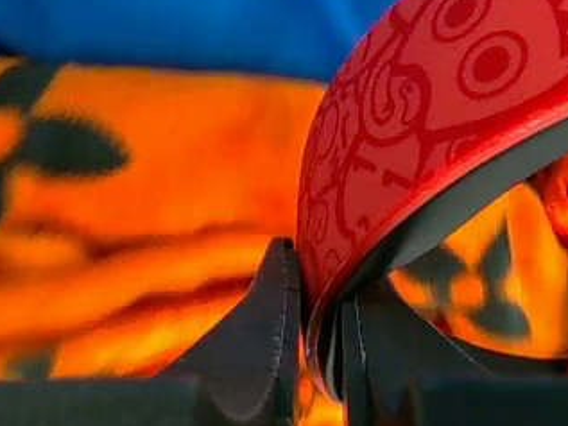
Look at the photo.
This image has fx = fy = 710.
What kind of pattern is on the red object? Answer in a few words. Circles and swirls
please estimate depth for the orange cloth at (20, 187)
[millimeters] 158 millimetres
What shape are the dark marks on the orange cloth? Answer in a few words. Leaf-like ovals
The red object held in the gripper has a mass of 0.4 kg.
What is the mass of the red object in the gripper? The red object has a mass of 0.4 kg.
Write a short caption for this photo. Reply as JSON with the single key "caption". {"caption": "A gripper holds a curved red patterned object over an orange cloth with dark markings"}
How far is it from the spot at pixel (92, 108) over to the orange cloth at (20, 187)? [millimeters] 23 millimetres
